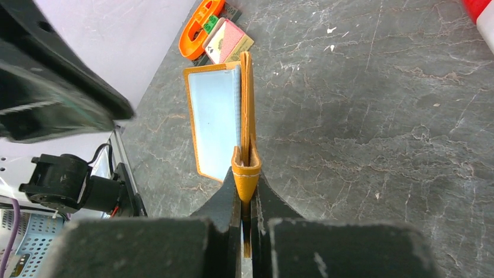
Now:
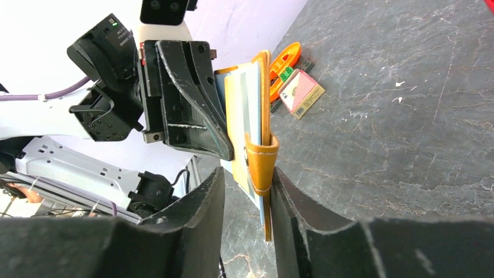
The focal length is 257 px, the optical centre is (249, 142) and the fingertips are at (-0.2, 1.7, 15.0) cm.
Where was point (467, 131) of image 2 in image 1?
[399, 78]
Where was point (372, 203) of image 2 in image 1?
[308, 163]
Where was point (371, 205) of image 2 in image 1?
[307, 165]
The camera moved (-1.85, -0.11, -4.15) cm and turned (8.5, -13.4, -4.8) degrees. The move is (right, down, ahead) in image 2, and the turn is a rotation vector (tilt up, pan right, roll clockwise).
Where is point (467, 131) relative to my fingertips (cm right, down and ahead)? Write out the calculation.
Same point in image 1: (399, 78)
Lens distortion: small
With the camera's turn undone = (399, 78) rotated by (-8.5, 13.4, 4.8) degrees = (493, 127)
Shift in x = 493 - 467 = 26 px
Pixels from centre = 493 - 249 = 244 px
Depth = (focal length * move right - pixels from centre * move ahead) / shift = (257 * (-1.85) - 244 * (-4.15)) / 26 = (-475.45 - (-1012.6)) / 26 = 537.15 / 26 = 20.7 cm
Right of the camera = (x - centre x) * depth / focal length = (467 - 249) * 20.7 / 257 = 17.6 cm
Down from the camera = (y - centre y) * depth / focal length = (131 - 142) * 20.7 / 257 = -0.9 cm
From the fingertips = (right, down, depth) - fingertips = (17.6, -0.9, 20.7) - (-0.2, 1.7, 15.0) = (17.8, -2.6, 5.7) cm
If I closed now, would that point be between the fingertips? no
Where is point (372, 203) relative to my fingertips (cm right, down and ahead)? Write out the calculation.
Same point in image 1: (308, 163)
Lens distortion: small
With the camera's turn undone = (308, 163) rotated by (-8.5, 13.4, 4.8) degrees = (375, 214)
Shift in y = 214 - 203 = 11 px
Pixels from centre = 214 - 142 = 72 px
Depth = (focal length * move down - pixels from centre * move ahead) / shift = (257 * (-0.11) - 72 * (-4.15)) / 11 = (-28.27 - (-298.8)) / 11 = 270.53 / 11 = 24.6 cm
Right of the camera = (x - centre x) * depth / focal length = (372 - 249) * 24.6 / 257 = 11.8 cm
Down from the camera = (y - centre y) * depth / focal length = (203 - 142) * 24.6 / 257 = 5.8 cm
From the fingertips = (right, down, depth) - fingertips = (11.8, 5.8, 24.6) - (-0.2, 1.7, 15.0) = (12.0, 4.1, 9.6) cm
If I closed now, would that point be between the fingertips? no
